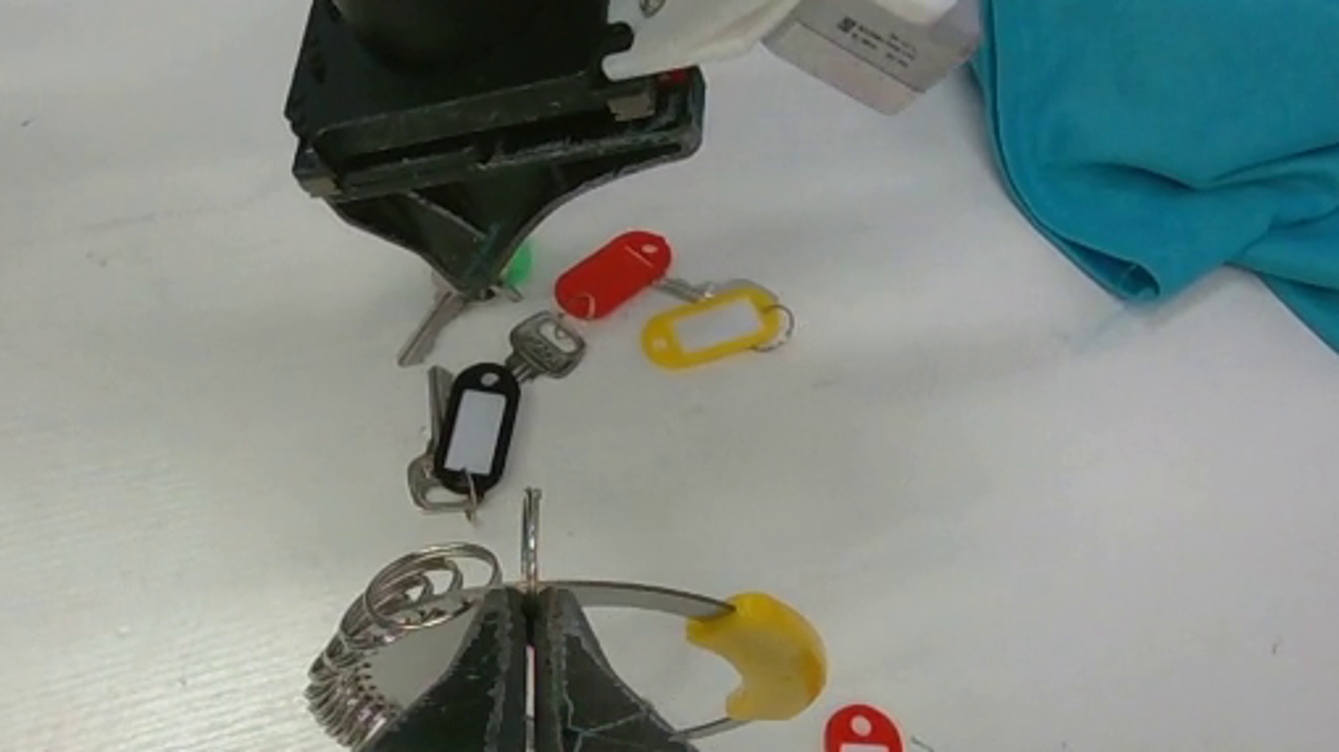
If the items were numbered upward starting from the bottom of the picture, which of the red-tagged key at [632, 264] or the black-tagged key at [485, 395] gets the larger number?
the red-tagged key
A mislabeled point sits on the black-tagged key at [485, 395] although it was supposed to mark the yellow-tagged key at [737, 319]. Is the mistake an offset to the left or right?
left
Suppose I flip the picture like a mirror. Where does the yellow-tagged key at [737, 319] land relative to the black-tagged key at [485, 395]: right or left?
left
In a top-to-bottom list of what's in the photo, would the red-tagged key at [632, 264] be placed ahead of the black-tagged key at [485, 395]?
yes
